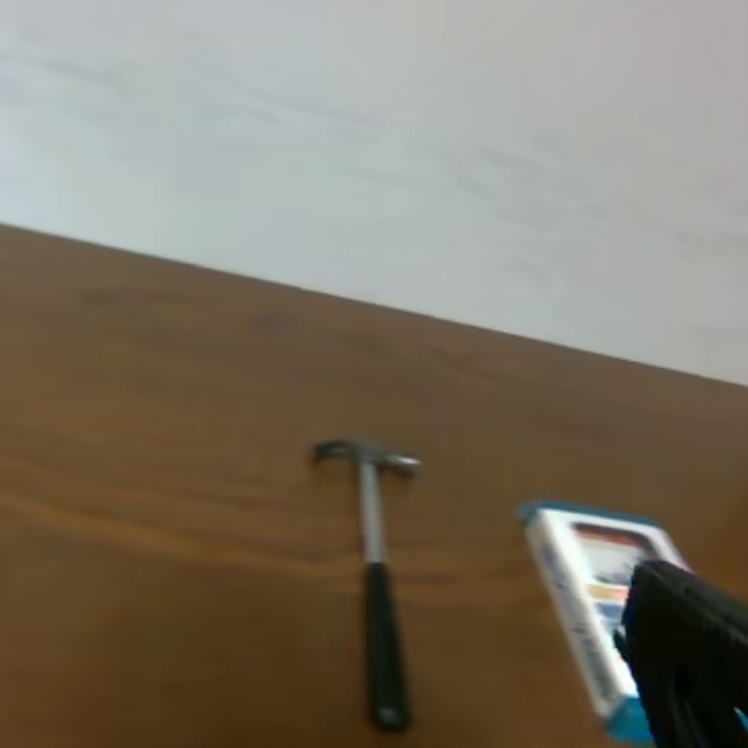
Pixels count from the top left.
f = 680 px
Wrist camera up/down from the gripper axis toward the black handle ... down
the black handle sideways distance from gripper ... right: 0.038 metres
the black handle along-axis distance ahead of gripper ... 0.114 metres
